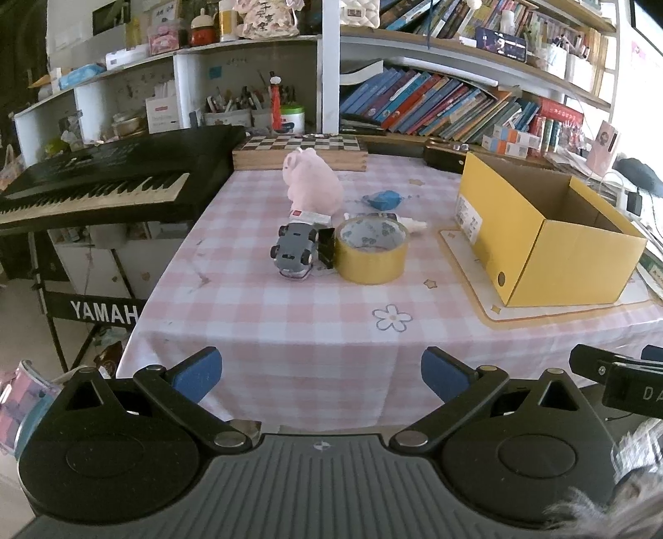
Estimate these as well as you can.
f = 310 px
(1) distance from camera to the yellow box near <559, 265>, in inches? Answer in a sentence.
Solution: The distance from the camera to the yellow box near <559, 265> is 10.7 in.
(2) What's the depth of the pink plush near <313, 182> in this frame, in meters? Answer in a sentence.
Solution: The pink plush near <313, 182> sits 0.419 m from the camera.
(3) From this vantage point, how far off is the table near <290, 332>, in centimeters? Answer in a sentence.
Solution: Along the camera's viewing axis, the table near <290, 332> is 29.1 cm out.
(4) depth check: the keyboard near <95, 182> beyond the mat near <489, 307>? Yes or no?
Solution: yes
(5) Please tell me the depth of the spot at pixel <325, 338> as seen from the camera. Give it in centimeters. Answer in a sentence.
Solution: The spot at pixel <325, 338> appears at a camera distance of 28.6 cm.
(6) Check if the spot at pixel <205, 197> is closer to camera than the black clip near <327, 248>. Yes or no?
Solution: no
